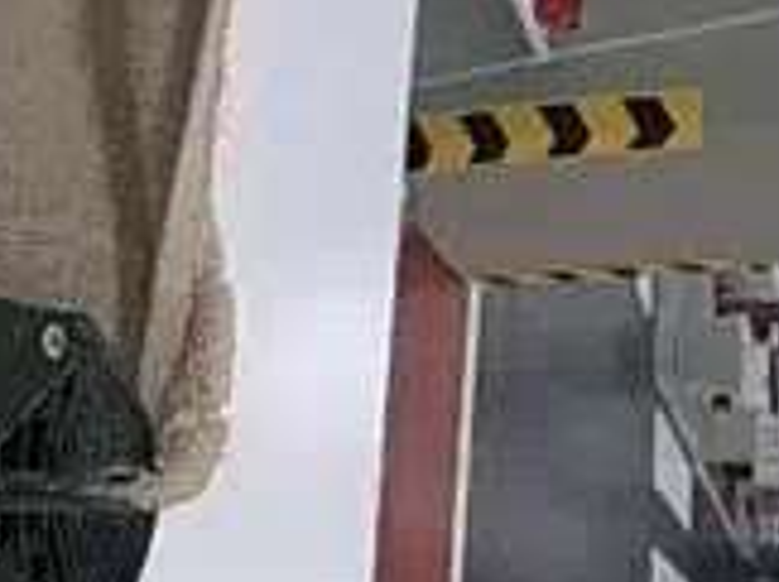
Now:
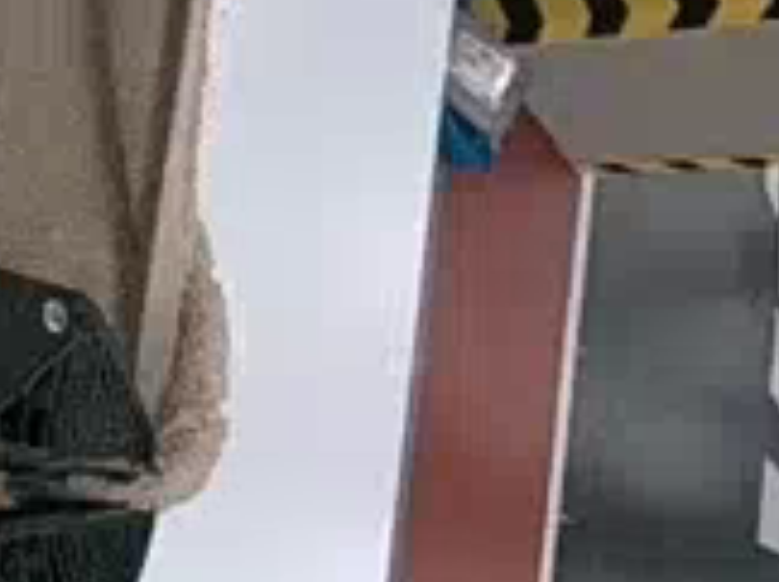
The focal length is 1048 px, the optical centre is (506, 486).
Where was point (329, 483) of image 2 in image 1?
[330, 561]
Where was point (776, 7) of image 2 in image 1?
[641, 138]
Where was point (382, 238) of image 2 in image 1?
[362, 366]
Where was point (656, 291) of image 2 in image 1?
[542, 391]
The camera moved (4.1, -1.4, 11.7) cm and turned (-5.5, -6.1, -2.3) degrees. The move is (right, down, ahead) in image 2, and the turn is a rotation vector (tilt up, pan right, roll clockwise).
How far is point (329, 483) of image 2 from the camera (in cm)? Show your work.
In image 1: (330, 561)
Lens distortion: small
Corrected for the turn = (330, 561) rotated by (5.5, 6.1, 2.3) degrees = (443, 455)
Shift in x = 443 - 329 = 114 px
Pixels from centre = 443 - 506 = -63 px
Depth = (focal length * move right - pixels from centre * move ahead) / shift = (1048 * 4.1 - (-63) * 11.7) / 114 = (4296.8 - (-737.1)) / 114 = 5033.9 / 114 = 44.2 cm
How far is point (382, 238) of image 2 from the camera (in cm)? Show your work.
In image 1: (362, 366)
Lens distortion: small
Corrected for the turn = (362, 366) rotated by (5.5, 6.1, 2.3) degrees = (480, 261)
Shift in x = 480 - 382 = 98 px
Pixels from centre = 480 - 506 = -26 px
Depth = (focal length * move right - pixels from centre * move ahead) / shift = (1048 * 4.1 - (-26) * 11.7) / 98 = (4296.8 - (-304.2)) / 98 = 4601 / 98 = 46.9 cm
